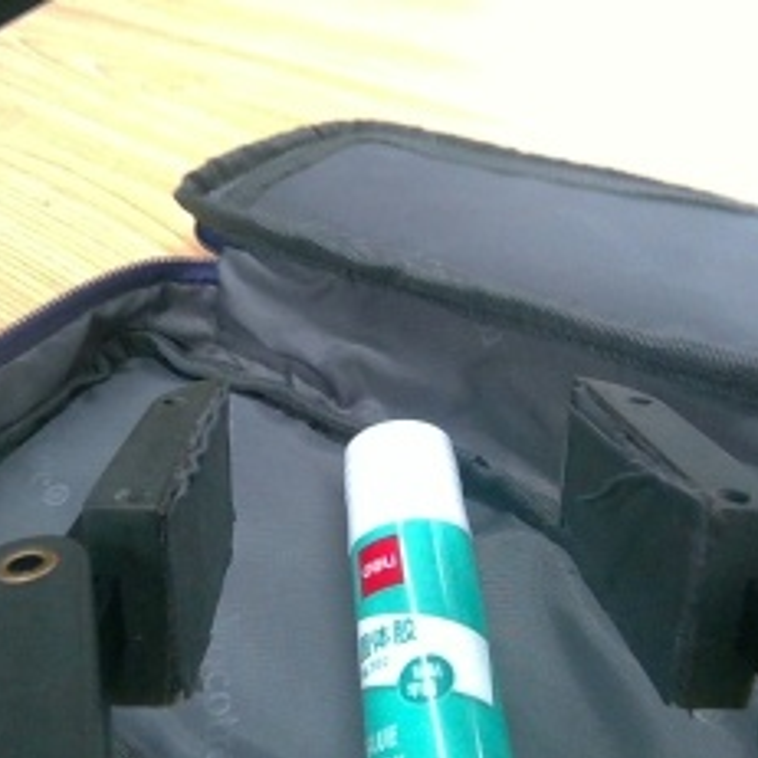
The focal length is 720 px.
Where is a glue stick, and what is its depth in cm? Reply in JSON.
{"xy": [431, 710], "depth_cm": 11.8}
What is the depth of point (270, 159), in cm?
23.4
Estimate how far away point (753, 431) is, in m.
0.137
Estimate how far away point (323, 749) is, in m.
0.138
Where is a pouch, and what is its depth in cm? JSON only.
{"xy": [441, 273], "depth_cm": 17.0}
